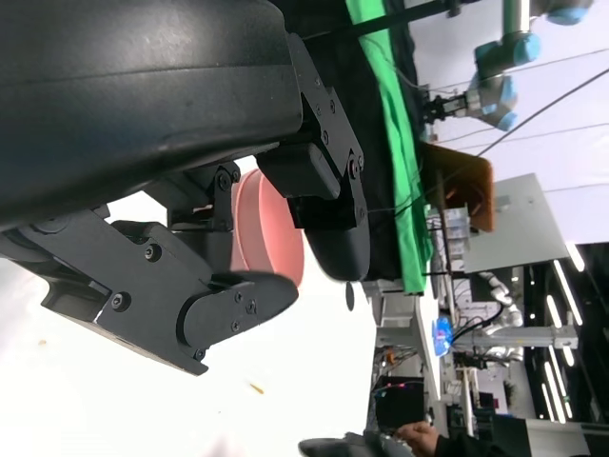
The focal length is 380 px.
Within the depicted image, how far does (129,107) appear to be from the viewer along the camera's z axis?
0.203 ft

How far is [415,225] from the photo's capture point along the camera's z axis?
3.720ft

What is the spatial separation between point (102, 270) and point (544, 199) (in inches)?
74.04

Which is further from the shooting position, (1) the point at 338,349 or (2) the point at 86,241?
(1) the point at 338,349

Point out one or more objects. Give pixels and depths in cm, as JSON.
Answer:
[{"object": "green cloth", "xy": [400, 162], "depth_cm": 100.1}]

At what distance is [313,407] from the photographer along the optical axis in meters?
0.542

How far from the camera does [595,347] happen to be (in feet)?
11.919

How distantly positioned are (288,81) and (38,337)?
8.30 inches

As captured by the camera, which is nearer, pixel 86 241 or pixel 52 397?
pixel 86 241

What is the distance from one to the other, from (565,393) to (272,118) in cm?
486.2

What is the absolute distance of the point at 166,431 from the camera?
28.6cm

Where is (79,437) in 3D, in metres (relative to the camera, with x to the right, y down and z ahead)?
(-0.138, 0.125, 0.224)

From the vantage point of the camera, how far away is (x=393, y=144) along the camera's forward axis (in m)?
0.983

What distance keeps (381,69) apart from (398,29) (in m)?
0.350

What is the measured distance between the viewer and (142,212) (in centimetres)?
29.1

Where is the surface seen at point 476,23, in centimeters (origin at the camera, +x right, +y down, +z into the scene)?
(79.3, -97.9, 177.9)

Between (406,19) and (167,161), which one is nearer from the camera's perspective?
(167,161)

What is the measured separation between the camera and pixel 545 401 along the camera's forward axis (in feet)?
12.889
